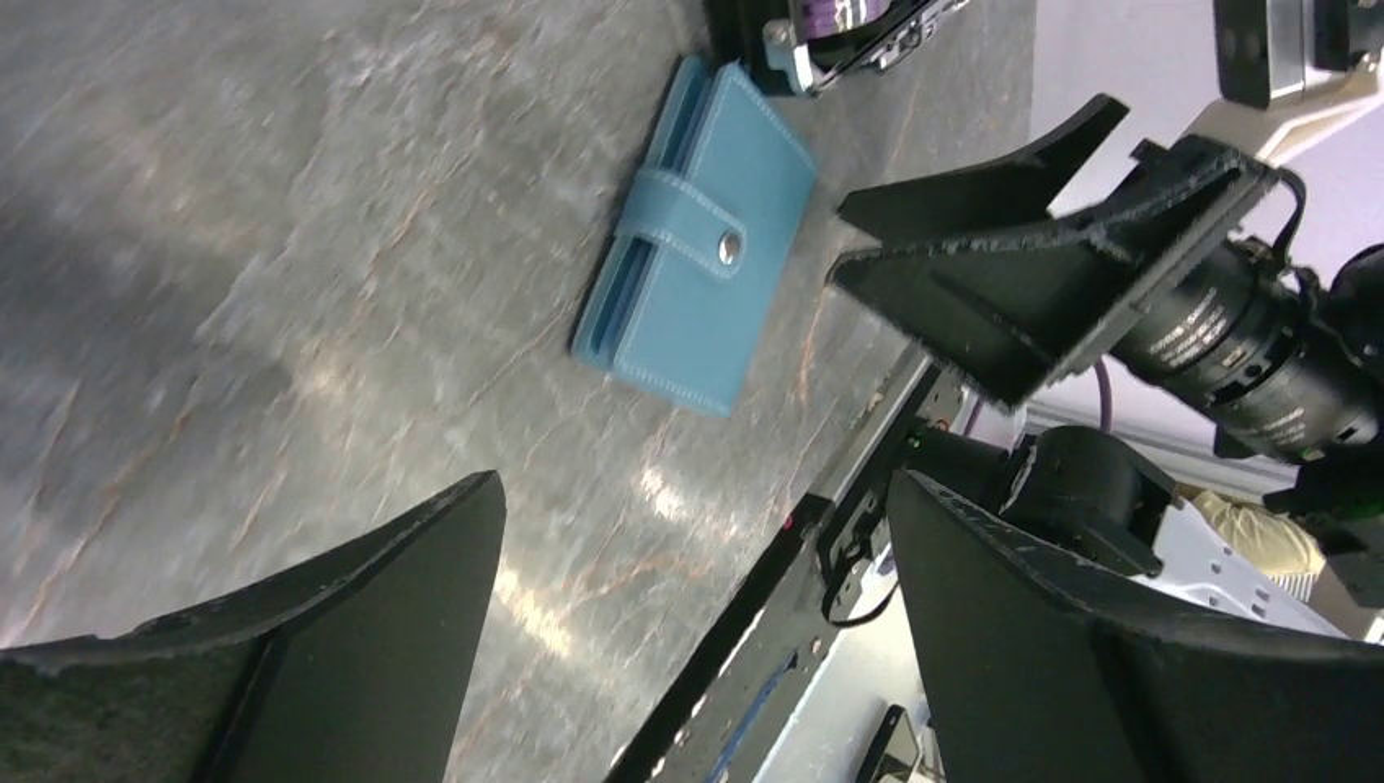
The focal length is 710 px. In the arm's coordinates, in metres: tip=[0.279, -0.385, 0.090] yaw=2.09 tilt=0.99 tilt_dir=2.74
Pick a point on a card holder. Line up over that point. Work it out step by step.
Card holder: at (674, 314)
Going straight down, the gripper lands at: (473, 398)
Gap right in the image ≈ 0.064 m
Gap up in the image ≈ 0.015 m
Image right, in the arm's axes = (cos(yaw), sin(yaw)) = (cos(2.09), sin(2.09)) = (-0.496, 0.868)
Image up, in the arm's axes = (-sin(yaw), cos(yaw)) = (-0.868, -0.496)
Move = gap right × image right + gap up × image up = 0.064 × (-0.496, 0.868) + 0.015 × (-0.868, -0.496) = (-0.045, 0.048) m
Goal = tip + move = (0.279, -0.385) + (-0.045, 0.048) = (0.234, -0.337) m
Length of the move = √((-0.045)² + 0.048²) = 0.066 m
Lined up already (within 0.02 m)? 0.066 ≥ 0.02, so no
